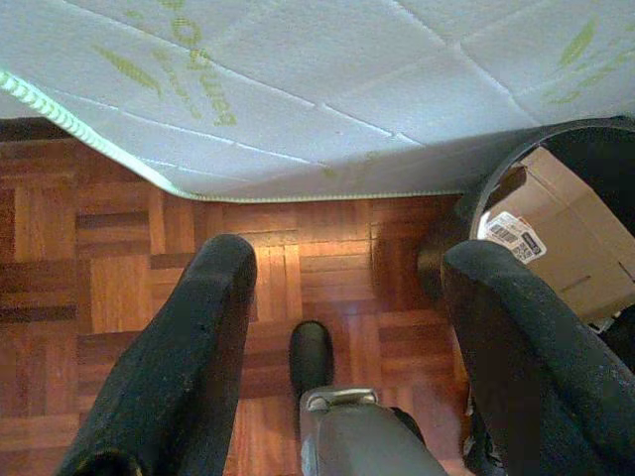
closer one? the spot at (403, 129) / the spot at (394, 383)
Answer: spot at (403, 129)
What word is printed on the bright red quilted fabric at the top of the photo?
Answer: The fabric is white, not red; it reads "bamboo".
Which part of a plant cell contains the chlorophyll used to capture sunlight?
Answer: Chlorophyll is contained in the chloroplasts.
Give me the depth of the spot at (611, 283). In millimeters, please. Just the number.
Answer: 471
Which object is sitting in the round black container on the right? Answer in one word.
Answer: Box
How far is the parquet floor at (120, 287) beyond the spot at (502, 450) as seen from the camera? In millimeters, please. Just the number.
Answer: 577
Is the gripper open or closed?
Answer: It is open.
In this picture, how far from the camera is the spot at (297, 278)? In millimeters, please. Just the number.
Answer: 662
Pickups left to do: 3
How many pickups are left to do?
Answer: There are 3 pickups left to do.
